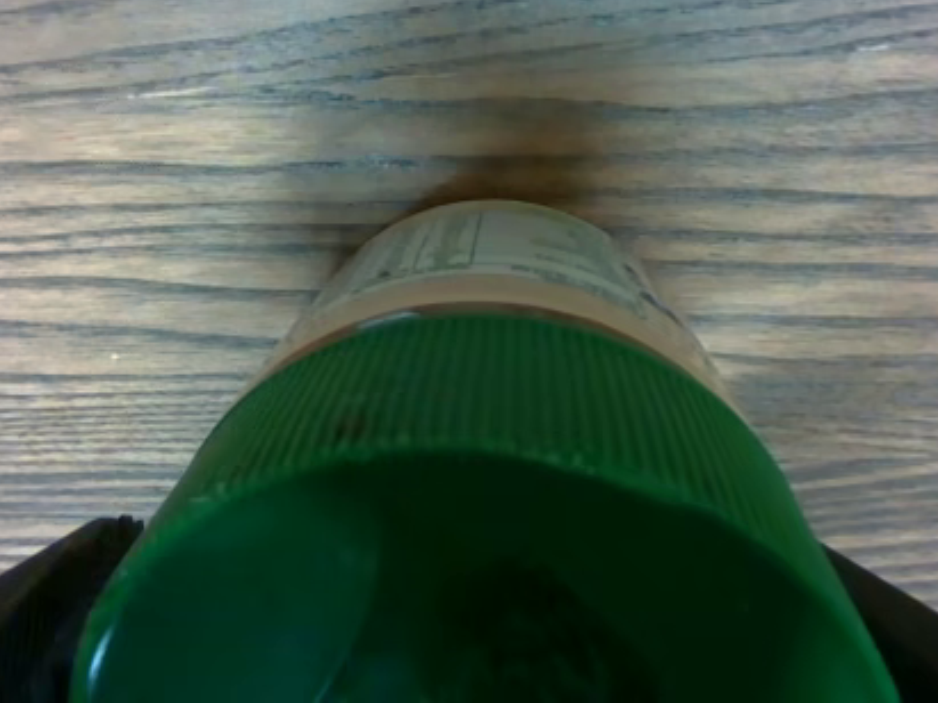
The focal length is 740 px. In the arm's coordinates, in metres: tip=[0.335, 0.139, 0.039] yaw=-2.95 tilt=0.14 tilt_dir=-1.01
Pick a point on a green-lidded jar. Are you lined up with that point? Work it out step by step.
Green-lidded jar: pixel (480, 455)
Where the gripper would land: (462, 404)
Offset right in the image ≈ 0.004 m
Offset up in the image ≈ 0.034 m (as if seen from straight overhead; perspective puts the point's pixel below the landing spot)
Image right, in the arm's axes = (cos(yaw), sin(yaw)) = (cos(-2.95), sin(-2.95)) = (-0.982, -0.190)
Image up, in the arm's axes = (-sin(yaw), cos(yaw)) = (0.190, -0.982)
Move = offset right × image right + offset up × image up = 0.004 × (-0.982, -0.190) + 0.034 × (0.190, -0.982) = (0.003, -0.034) m
Target = tip + move = (0.335, 0.139) + (0.003, -0.034) = (0.338, 0.105) m
Distance to move = √(0.003² + (-0.034)²) = 0.034 m
Lined up (within 0.02 m)? 0.034 ≥ 0.02, so no
